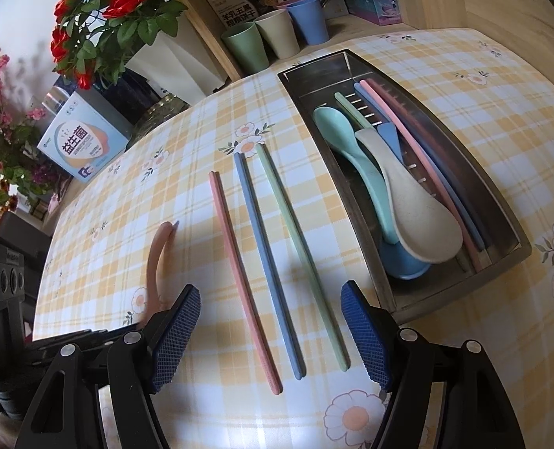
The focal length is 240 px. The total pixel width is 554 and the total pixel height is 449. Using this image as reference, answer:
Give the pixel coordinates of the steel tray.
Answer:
[508, 219]

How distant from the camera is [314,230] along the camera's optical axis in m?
0.181

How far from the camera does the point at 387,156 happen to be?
153 mm

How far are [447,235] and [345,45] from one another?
0.384 metres

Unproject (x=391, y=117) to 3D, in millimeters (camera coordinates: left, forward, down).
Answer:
(-105, 188, -98)

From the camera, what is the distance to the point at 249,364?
5.84 inches

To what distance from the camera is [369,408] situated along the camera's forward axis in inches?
4.17

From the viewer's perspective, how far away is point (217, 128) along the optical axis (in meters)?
0.314

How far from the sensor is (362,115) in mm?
219

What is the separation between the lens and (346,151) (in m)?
0.182

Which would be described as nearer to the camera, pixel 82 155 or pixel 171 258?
pixel 171 258

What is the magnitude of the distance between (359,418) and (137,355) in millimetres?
128

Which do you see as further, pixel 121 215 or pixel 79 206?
pixel 79 206

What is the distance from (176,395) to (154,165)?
0.329 meters

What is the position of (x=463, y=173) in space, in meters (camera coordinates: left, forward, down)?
(-0.123, 0.122, -0.034)

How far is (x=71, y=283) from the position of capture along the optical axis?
1.019 ft

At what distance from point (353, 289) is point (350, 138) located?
14.8cm

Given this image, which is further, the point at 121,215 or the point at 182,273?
the point at 121,215
